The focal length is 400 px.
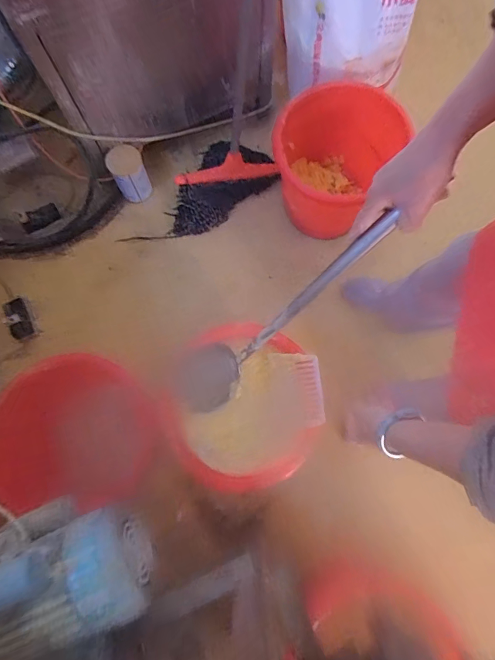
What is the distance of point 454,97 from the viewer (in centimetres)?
36.1

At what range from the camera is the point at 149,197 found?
123.2 cm

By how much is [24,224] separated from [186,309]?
55.8cm

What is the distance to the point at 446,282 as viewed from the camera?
31.44 inches

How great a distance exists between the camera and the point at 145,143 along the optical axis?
116.0cm

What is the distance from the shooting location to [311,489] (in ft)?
3.530

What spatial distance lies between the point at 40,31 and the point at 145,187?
0.431m

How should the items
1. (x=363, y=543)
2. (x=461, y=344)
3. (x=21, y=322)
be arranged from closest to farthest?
1. (x=461, y=344)
2. (x=363, y=543)
3. (x=21, y=322)

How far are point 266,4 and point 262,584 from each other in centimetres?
129.1

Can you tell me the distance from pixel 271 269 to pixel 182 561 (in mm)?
797

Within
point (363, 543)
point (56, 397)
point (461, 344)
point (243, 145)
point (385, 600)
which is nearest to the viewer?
point (461, 344)

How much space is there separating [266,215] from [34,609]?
3.409 ft

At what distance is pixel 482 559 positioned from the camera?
1130mm

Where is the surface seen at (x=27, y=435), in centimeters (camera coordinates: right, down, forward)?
(-47.5, 22.8, 87.1)

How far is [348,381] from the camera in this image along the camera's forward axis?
1073mm

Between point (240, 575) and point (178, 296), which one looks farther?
point (178, 296)

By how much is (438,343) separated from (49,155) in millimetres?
1293

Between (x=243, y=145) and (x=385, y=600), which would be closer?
(x=385, y=600)

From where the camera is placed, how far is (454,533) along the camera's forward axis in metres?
1.122

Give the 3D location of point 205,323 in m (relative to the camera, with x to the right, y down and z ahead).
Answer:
(-0.126, -0.020, 1.212)

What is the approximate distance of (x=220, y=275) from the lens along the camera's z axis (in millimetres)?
1213

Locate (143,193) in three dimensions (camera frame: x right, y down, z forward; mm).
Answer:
(-315, -414, 1219)

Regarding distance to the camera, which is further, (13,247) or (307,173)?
(13,247)
